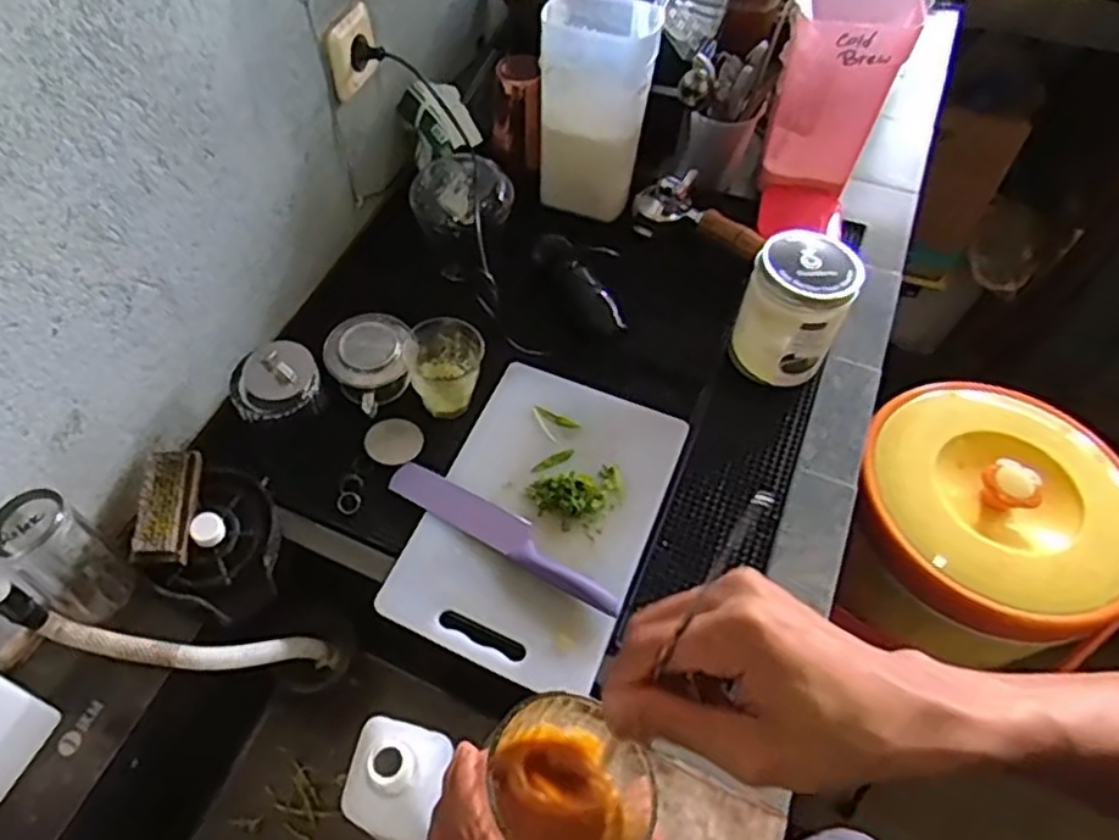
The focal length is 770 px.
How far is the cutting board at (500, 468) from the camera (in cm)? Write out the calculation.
Edges: (582, 384), (475, 665)
Real size ≈ 27.7 cm
Size in pixels = sqrt((582 - 475)^2 + (665 - 384)^2) = 301 px
Depth = focal length * real size / size in pixels = 770 * 27.7 / 301 = 70.9 cm
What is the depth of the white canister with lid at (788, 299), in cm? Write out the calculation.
Edges: (826, 233), (755, 381)
Real size ≈ 16.0 cm
Size in pixels = sqrt((826 - 755)^2 + (381 - 233)^2) = 164 px
Depth = focal length * real size / size in pixels = 770 * 16.0 / 164 = 75.1 cm
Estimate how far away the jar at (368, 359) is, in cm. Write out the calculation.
Edges: (340, 323), (400, 397)
Real size ≈ 9.7 cm
Size in pixels = sqrt((400 - 340)^2 + (397 - 323)^2) = 95 px
Depth = focal length * real size / size in pixels = 770 * 9.7 / 95 = 78.6 cm
